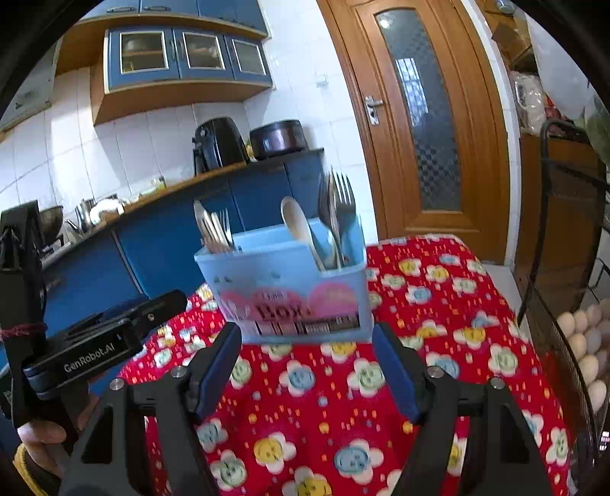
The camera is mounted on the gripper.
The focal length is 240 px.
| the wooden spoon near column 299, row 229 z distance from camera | 260mm |
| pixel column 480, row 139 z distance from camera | 848mm |
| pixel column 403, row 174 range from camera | 1195mm |
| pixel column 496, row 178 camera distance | 895mm |
